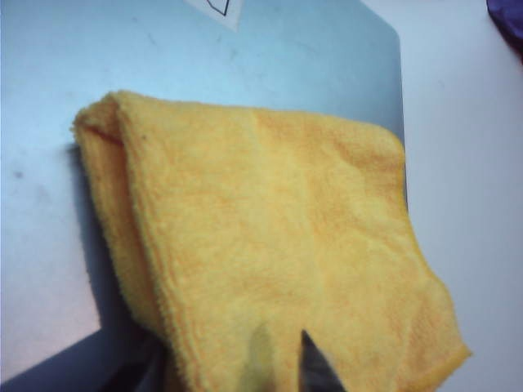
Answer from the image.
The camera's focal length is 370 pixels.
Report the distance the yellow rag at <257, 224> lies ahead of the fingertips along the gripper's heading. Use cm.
The yellow rag at <257, 224> is 4.5 centimeters ahead.
